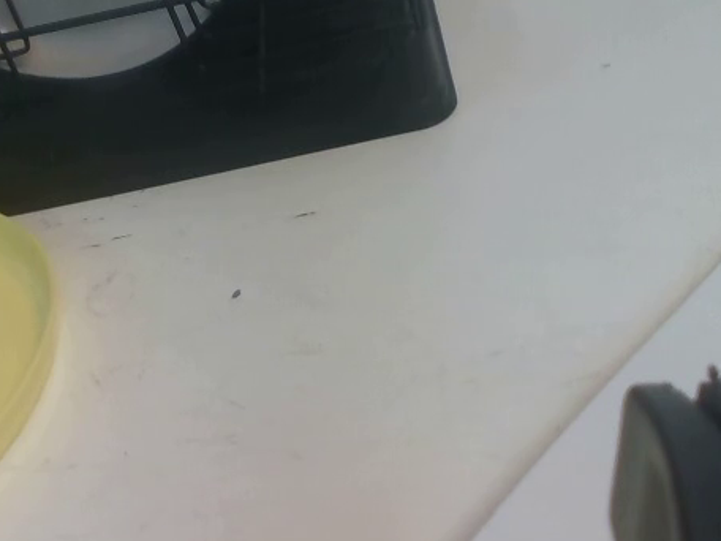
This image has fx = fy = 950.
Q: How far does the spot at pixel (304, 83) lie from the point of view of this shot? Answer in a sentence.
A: The depth is 42.3 centimetres.
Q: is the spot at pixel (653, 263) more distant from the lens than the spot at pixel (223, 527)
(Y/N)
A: Y
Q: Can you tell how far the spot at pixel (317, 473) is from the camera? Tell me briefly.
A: Depth: 28.9 centimetres.
